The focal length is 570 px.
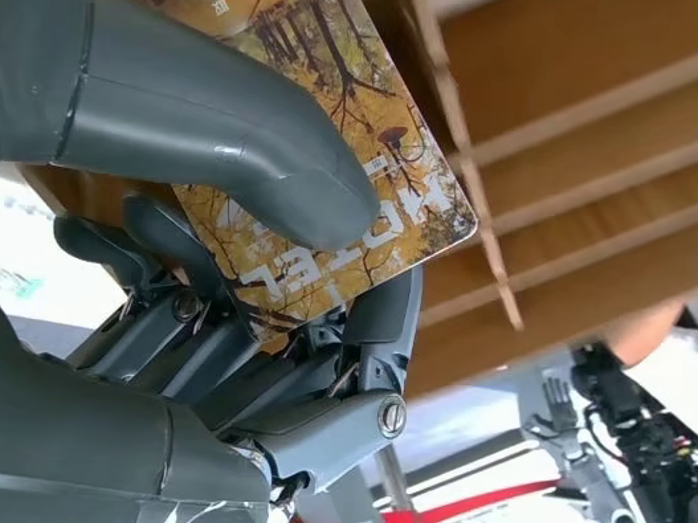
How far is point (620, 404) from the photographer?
73.86 inches

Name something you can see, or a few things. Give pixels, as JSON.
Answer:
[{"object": "room key card", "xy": [408, 180]}]

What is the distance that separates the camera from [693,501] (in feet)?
5.406

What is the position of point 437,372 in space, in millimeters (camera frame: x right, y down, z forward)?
(34, 43, 217)

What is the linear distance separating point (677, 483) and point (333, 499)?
1159 mm

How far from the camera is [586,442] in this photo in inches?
72.35

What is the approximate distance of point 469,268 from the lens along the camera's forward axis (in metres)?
0.189

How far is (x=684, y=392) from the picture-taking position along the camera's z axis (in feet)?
2.821

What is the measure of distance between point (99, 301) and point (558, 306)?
22.9 cm

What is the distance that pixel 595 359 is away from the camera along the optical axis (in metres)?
1.996

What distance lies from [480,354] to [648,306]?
6.3 cm

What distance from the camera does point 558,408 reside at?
1906mm

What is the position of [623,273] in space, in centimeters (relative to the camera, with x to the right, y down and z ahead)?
(10.1, 0.5, 20.9)

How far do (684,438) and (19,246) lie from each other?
2.053 m

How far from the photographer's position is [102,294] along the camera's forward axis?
29.8 cm
